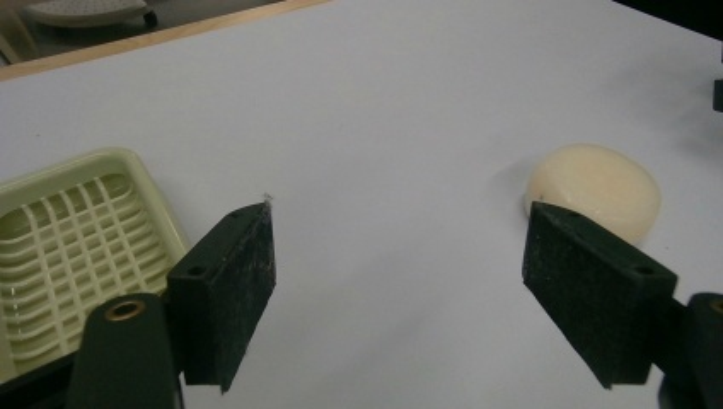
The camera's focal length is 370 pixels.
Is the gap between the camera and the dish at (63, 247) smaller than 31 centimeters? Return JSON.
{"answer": true}

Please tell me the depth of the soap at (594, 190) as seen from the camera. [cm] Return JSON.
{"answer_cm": 19.4}

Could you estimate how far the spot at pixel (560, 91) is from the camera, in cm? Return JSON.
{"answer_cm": 31.8}

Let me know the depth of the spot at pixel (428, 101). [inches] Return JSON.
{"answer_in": 11.8}

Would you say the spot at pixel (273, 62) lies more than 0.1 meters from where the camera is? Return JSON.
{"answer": true}

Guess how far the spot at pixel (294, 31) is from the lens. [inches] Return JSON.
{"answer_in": 14.6}

